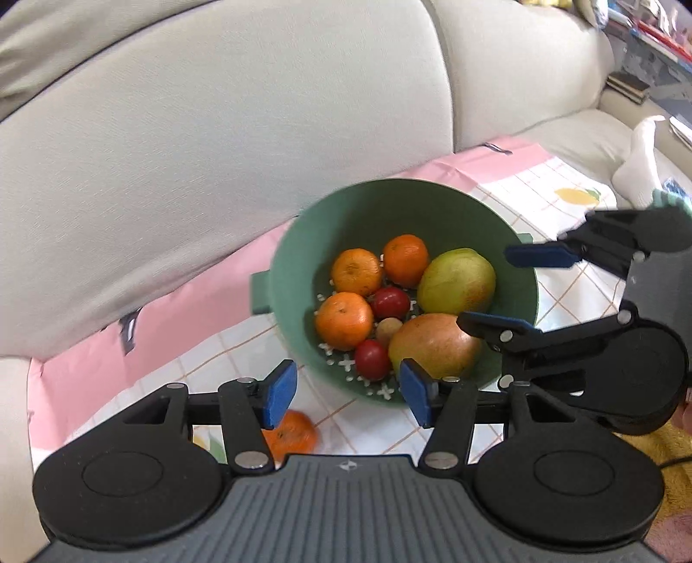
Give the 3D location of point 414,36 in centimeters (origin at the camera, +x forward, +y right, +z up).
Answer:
(34.9, 9.3, 36.0)

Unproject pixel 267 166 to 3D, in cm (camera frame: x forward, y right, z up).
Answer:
(34.8, -9.4, 14.2)

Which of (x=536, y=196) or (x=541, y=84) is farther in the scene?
(x=541, y=84)

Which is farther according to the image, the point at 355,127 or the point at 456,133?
the point at 456,133

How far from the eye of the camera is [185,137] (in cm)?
28.3

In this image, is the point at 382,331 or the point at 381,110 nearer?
the point at 382,331

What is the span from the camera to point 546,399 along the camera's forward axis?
3.09 inches

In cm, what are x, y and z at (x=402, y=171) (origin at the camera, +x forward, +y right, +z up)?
(44.9, 7.8, 17.3)

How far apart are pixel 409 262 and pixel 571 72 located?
0.790 metres

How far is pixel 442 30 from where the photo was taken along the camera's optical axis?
365mm

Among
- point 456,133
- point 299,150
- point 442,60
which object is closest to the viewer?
point 299,150

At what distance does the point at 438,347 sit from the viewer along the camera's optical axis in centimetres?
21.2

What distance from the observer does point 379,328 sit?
0.262m

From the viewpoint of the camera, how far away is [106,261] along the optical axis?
0.293m

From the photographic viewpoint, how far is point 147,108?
24.8cm

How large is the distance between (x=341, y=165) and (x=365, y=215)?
0.457 ft

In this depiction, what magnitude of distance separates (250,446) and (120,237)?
33.7 centimetres

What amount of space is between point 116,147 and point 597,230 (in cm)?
41.9

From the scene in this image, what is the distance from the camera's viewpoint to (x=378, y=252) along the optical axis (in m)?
0.317

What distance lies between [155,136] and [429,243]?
30.6cm

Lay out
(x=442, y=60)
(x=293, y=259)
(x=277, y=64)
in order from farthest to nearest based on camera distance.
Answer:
(x=442, y=60) > (x=277, y=64) > (x=293, y=259)

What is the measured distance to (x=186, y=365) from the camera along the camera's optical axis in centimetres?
27.1

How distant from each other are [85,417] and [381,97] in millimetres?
533
